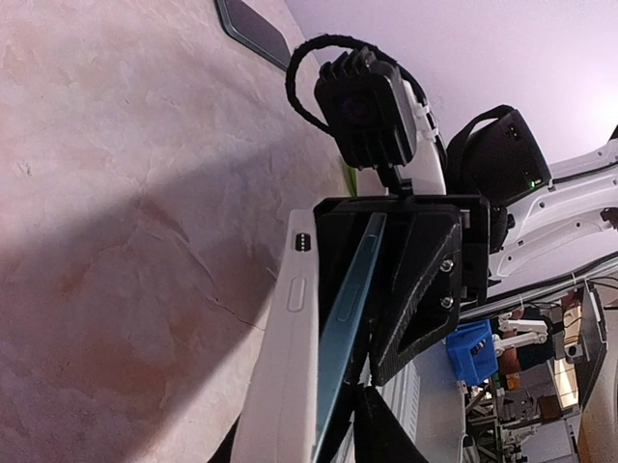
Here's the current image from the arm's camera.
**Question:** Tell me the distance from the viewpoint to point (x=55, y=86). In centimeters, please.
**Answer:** ~12 cm

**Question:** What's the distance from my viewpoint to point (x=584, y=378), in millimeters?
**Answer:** ~645 mm

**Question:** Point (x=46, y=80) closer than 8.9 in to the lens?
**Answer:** yep

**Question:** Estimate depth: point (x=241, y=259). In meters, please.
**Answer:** ~0.21 m

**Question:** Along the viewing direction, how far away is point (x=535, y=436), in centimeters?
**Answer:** ~255 cm

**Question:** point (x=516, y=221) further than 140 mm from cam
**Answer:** yep

